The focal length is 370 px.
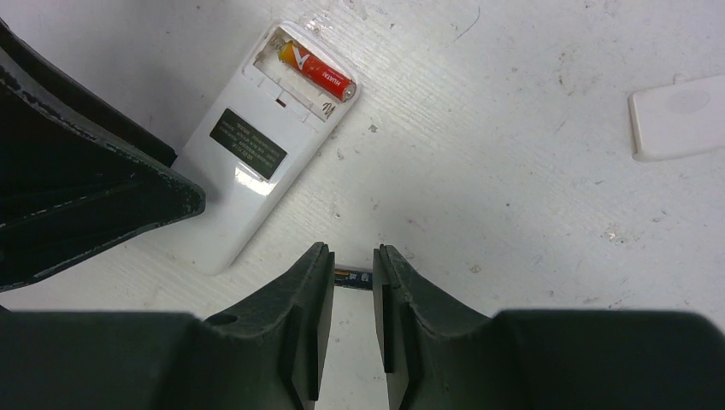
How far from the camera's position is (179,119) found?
202 millimetres

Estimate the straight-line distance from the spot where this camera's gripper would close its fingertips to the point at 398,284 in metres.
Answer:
0.053

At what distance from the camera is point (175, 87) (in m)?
0.199

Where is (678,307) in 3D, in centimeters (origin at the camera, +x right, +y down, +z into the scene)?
(17.3, 5.6, 19.9)

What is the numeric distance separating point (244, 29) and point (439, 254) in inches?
6.20

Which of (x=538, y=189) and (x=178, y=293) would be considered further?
(x=178, y=293)

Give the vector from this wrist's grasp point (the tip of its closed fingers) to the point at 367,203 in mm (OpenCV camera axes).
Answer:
(7, -19, 53)

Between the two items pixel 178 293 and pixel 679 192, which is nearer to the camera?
pixel 679 192

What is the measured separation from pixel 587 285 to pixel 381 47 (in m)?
0.169

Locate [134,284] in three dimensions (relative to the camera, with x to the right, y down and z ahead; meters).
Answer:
(-0.135, 0.048, 0.221)

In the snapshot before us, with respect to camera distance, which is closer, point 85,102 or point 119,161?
point 119,161

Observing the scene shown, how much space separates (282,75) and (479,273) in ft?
0.483

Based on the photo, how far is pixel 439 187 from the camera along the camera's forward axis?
0.198 meters

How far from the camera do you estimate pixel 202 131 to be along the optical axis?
184 mm

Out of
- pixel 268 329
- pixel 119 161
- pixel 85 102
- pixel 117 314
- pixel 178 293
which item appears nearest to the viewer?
pixel 117 314

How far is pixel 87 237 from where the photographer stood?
13.9 cm

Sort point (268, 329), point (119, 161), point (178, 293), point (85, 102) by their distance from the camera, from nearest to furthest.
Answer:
point (268, 329), point (119, 161), point (85, 102), point (178, 293)

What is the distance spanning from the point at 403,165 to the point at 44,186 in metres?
0.149

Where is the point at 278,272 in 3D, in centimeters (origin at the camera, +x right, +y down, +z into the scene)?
(-4.7, 3.9, 21.3)

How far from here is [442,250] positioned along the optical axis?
0.668ft

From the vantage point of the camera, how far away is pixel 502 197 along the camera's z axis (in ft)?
0.644

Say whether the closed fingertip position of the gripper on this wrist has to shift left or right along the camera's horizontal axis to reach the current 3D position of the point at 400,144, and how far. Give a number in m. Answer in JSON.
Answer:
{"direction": "right", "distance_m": 0.024}

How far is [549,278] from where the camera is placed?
0.202m

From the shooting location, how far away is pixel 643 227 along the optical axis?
0.193m

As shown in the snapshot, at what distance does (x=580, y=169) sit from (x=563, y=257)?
1.88 inches

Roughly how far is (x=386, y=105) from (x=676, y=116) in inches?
5.54

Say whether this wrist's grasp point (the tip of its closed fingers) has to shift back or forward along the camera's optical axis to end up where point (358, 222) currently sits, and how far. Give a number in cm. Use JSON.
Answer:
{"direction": "forward", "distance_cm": 5.5}
